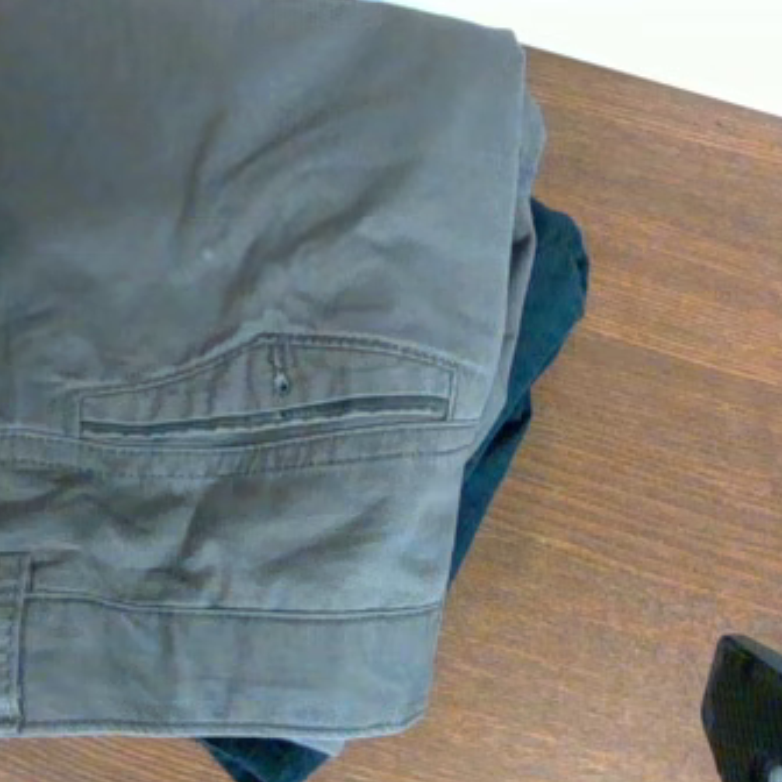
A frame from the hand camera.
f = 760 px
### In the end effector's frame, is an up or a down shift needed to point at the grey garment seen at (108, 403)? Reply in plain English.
It's down.

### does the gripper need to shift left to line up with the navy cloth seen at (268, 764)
yes

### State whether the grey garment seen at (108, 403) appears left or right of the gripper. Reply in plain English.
Left for the grey garment.

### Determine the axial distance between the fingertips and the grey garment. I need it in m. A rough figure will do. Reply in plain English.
Approx. 0.16 meters.

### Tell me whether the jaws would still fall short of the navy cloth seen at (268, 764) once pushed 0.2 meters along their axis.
no

